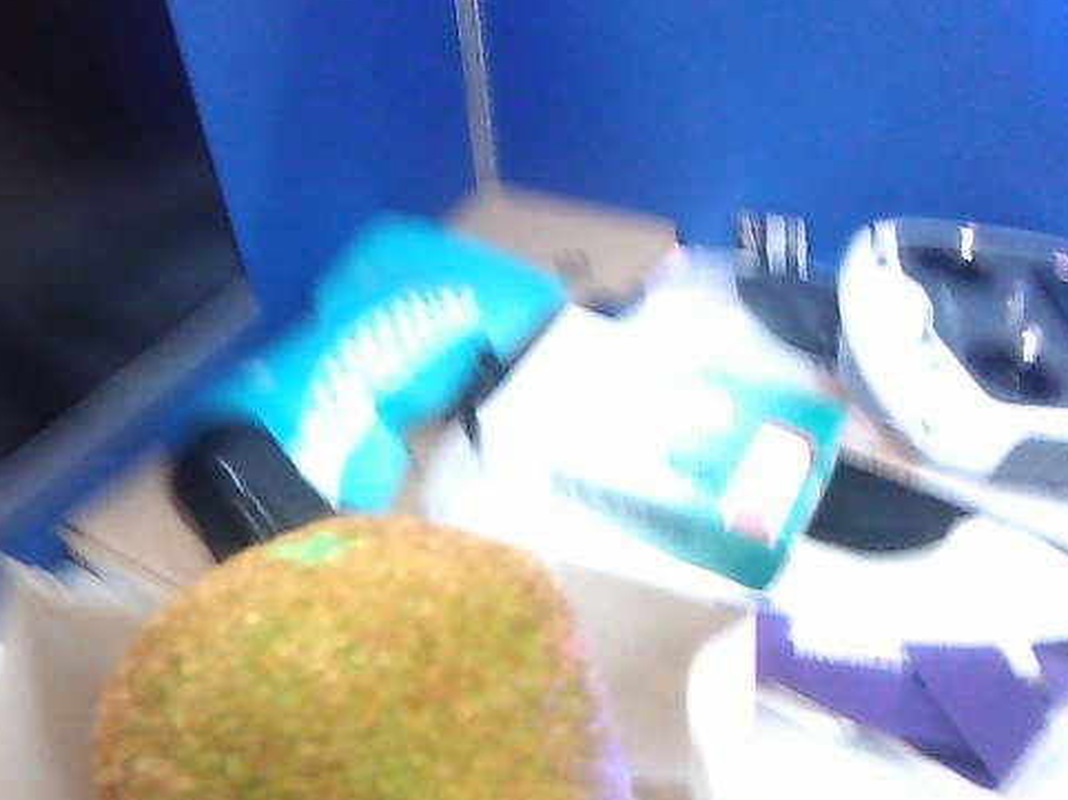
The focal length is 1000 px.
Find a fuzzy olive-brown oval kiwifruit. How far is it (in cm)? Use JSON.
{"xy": [351, 754], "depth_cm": 7.6}
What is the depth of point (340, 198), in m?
0.670
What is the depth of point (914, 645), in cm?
43.4
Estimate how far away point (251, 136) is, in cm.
58.1
